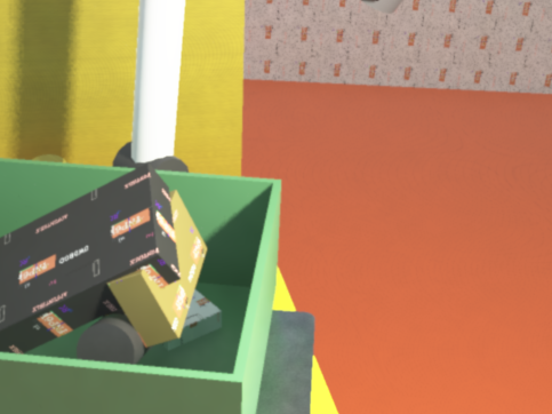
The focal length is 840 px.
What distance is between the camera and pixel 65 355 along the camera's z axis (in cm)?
102.7

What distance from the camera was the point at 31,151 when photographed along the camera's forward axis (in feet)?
4.66

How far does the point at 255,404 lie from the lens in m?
0.94

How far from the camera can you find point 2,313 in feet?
2.83

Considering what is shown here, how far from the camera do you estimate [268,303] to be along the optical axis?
102.3 cm

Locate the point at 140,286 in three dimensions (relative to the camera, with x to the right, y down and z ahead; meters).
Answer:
(-0.134, 0.079, 0.827)

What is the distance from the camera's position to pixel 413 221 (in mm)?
2865

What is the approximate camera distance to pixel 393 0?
4.451 feet

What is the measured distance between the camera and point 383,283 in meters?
2.53

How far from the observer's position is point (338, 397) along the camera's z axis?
2077mm
